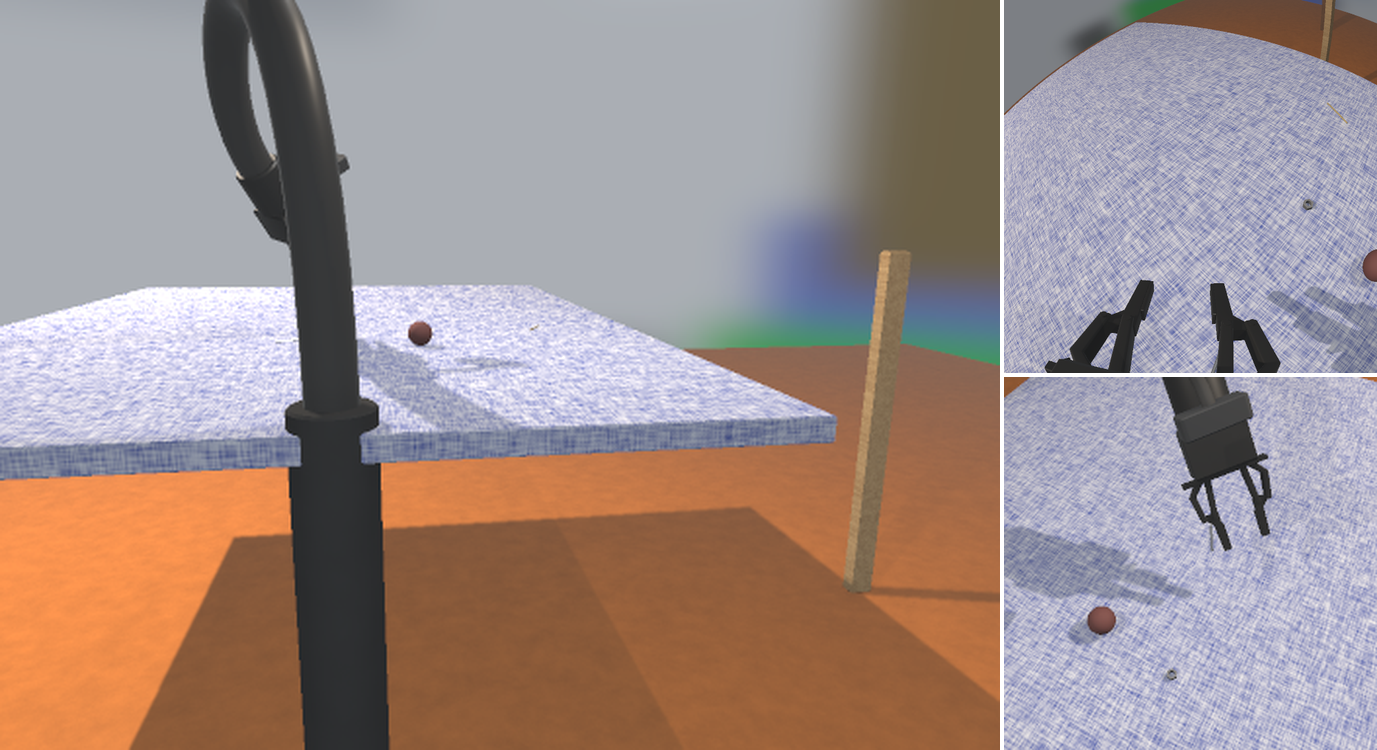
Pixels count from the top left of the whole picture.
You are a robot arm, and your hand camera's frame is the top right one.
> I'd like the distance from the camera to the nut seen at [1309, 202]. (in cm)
28
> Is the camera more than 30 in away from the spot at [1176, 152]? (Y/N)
N
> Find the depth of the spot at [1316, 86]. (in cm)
40
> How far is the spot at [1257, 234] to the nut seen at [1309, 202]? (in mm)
85
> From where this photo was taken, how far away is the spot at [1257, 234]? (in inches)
11
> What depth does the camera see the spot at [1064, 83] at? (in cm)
68
